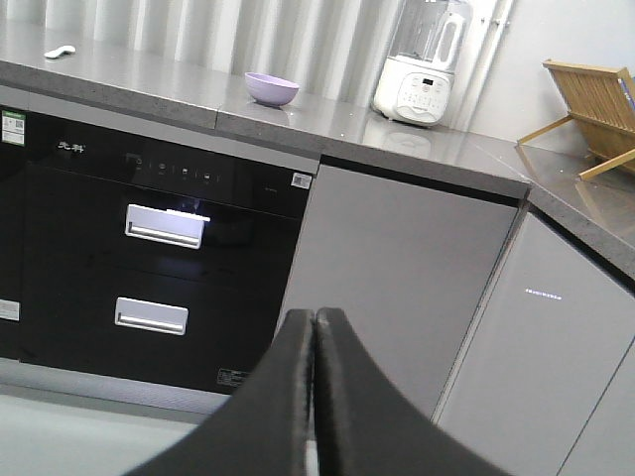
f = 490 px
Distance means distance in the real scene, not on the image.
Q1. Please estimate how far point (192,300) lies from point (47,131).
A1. About 48.8 cm.

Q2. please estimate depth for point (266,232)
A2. Looks like 113.4 cm.

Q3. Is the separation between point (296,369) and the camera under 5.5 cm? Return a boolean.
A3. false

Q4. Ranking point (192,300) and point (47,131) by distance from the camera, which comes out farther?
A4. Point (192,300), I'd say.

